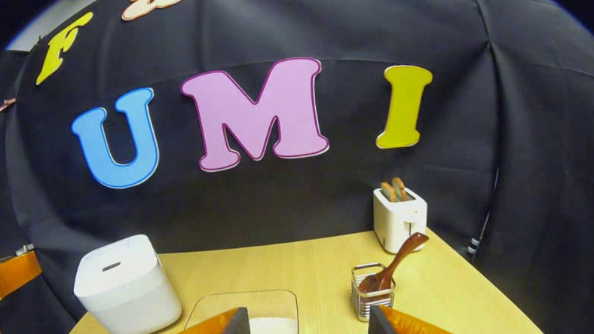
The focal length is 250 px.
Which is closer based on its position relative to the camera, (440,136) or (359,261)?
(359,261)

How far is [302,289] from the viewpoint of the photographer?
53.4 centimetres

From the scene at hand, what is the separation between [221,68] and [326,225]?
64.3cm

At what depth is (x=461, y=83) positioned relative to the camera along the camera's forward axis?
66.4 centimetres

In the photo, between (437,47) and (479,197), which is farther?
(479,197)

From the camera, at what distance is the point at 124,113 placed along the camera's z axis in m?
0.55

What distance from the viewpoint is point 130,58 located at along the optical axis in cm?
50.2

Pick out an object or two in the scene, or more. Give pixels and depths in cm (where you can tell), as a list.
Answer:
- white rice cooker (126, 293): 32.0 cm
- white toaster (399, 218): 61.5 cm
- wire chopstick holder (374, 298)

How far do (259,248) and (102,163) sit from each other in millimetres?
630

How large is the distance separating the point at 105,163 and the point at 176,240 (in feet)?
1.28

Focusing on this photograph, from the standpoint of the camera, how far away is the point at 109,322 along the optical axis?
28.0 centimetres

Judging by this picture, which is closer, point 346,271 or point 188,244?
point 346,271

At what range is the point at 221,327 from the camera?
99 millimetres

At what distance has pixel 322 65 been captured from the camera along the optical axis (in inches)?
24.19

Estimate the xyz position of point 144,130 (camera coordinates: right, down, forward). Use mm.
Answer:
(-422, -137, 579)

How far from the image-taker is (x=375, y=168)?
2.452 feet

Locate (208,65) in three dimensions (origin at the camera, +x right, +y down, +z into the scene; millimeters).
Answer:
(-229, -317, 565)

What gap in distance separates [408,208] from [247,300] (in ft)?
1.63
